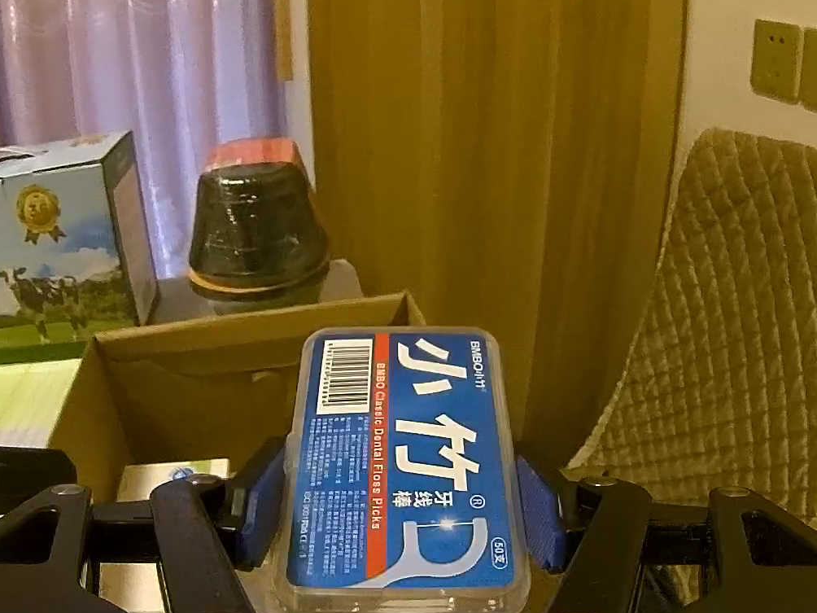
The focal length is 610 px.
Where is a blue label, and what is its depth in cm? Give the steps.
Position in the image: (402, 499)
Edges: (299, 459), (502, 459)
Span in the image = 502 - 299 = 203 px
Physical span ≈ 4.2 cm
Distance from the camera = focal length * physical span / span in the image = 610 * 4.2 / 203 = 12.6 cm
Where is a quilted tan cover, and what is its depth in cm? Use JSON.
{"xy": [805, 297], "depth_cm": 50.1}
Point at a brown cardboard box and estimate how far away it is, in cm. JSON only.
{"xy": [207, 385], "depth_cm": 38.0}
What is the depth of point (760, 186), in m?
0.561
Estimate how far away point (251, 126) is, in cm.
137.3
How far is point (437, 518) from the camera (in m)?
0.112
